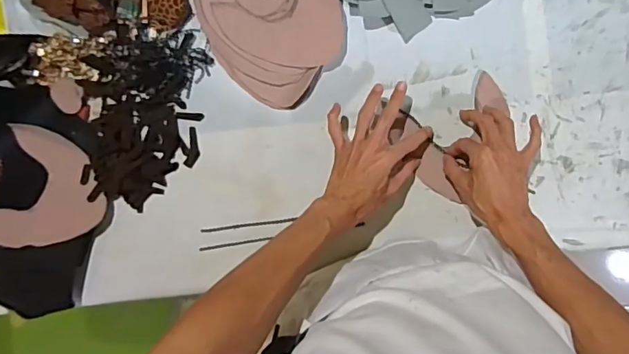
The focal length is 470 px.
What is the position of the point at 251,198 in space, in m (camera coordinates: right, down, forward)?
(-0.082, 0.028, 0.695)

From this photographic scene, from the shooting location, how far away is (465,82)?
61.8cm

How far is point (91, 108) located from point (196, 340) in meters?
0.467

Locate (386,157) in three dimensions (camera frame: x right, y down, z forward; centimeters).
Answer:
(9.1, -2.5, 57.4)

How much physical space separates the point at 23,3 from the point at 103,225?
316 mm

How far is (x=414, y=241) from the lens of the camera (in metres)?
0.616

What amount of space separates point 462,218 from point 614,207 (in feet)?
0.672

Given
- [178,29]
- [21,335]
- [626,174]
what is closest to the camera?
[626,174]

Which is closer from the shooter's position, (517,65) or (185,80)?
(517,65)

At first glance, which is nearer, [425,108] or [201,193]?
[425,108]

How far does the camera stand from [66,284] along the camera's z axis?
2.471ft

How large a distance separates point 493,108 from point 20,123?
0.653m

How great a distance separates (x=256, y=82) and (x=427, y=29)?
0.820 ft

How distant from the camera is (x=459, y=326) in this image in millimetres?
363

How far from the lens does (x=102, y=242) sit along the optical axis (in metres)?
0.751

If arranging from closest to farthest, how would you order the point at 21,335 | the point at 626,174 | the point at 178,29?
the point at 626,174 → the point at 178,29 → the point at 21,335

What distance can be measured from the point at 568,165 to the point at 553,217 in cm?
7.5

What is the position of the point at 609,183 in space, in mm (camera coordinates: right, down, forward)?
(400, 10, 584)

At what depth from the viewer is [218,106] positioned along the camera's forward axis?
701 mm

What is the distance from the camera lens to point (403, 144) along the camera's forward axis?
1.941 feet

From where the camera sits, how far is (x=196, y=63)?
2.312 ft

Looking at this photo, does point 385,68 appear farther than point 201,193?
No

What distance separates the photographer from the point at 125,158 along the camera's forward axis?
2.347 ft
